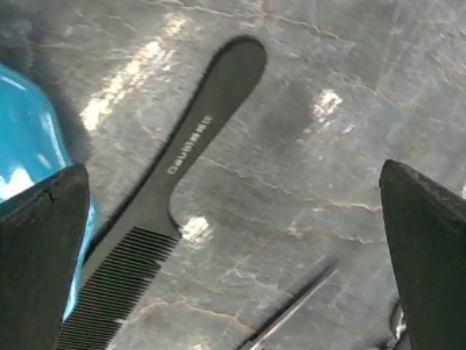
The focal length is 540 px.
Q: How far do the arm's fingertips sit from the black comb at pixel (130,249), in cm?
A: 10.6
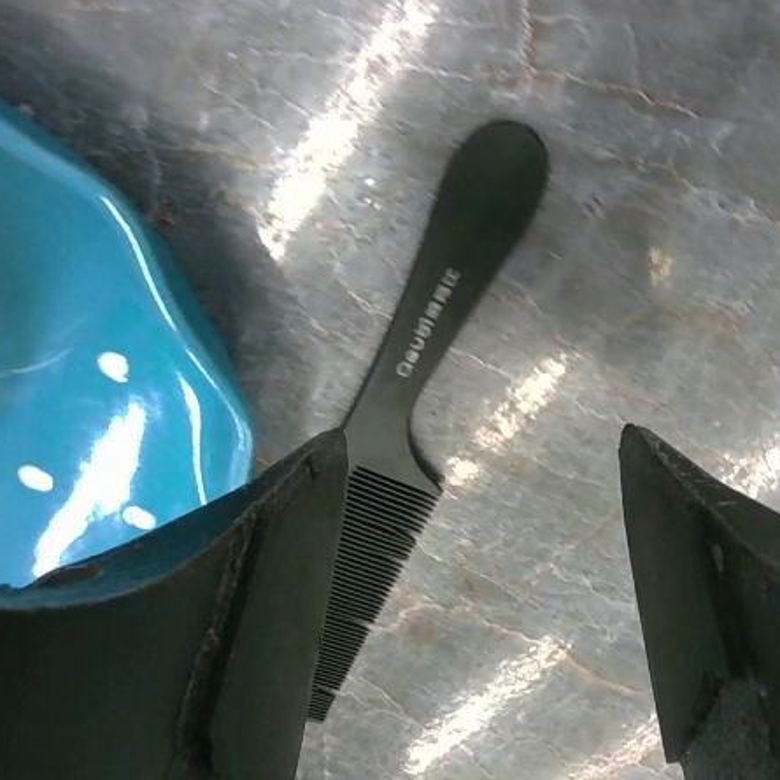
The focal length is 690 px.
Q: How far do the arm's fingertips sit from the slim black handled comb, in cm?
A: 5.8
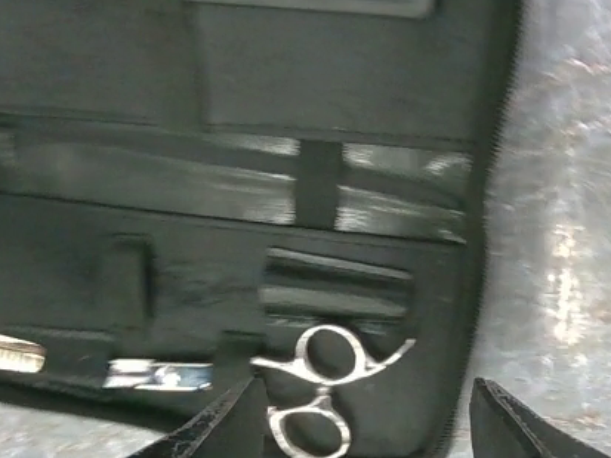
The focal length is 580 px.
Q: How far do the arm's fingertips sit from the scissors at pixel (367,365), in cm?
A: 6.6
